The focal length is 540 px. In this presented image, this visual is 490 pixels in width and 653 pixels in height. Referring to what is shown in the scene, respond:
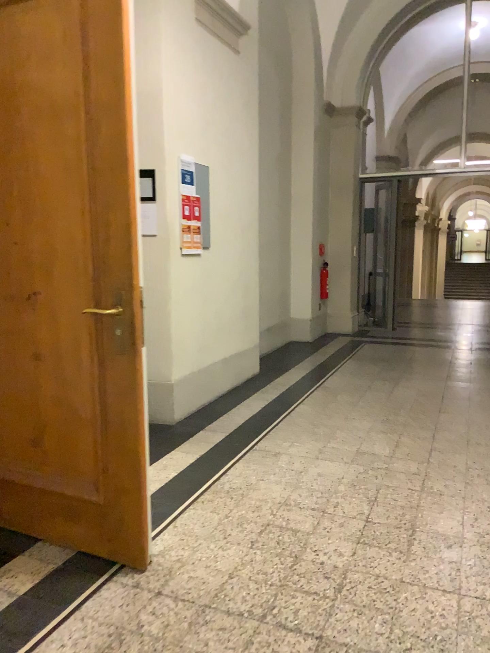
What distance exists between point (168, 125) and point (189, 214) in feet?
2.04

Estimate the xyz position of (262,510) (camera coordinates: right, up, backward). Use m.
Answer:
(0.09, -0.90, -2.55)

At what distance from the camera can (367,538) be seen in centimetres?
229

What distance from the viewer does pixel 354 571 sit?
2059 mm

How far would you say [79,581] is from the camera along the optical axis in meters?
2.01

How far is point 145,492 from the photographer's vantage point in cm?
221

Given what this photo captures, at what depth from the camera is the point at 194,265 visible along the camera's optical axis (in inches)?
157

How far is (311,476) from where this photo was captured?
2920mm

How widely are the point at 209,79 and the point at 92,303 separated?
2.68m

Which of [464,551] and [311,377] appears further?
[311,377]

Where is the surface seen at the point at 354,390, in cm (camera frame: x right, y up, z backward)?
(94, -60, -460)

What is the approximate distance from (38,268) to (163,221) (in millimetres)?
1481

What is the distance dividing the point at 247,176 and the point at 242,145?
27 centimetres

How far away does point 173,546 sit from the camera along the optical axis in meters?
2.24

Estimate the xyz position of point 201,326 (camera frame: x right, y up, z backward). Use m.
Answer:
(-0.32, -0.06, -4.16)

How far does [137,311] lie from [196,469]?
1.35 metres

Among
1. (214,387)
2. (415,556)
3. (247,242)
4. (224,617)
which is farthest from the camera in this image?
(247,242)

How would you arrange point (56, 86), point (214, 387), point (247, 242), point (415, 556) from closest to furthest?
point (56, 86), point (415, 556), point (214, 387), point (247, 242)

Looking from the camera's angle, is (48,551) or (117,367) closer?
(117,367)

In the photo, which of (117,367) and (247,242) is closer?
(117,367)

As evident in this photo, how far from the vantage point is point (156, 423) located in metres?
3.70

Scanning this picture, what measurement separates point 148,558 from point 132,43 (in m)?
2.82

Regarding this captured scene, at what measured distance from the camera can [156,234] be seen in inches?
138
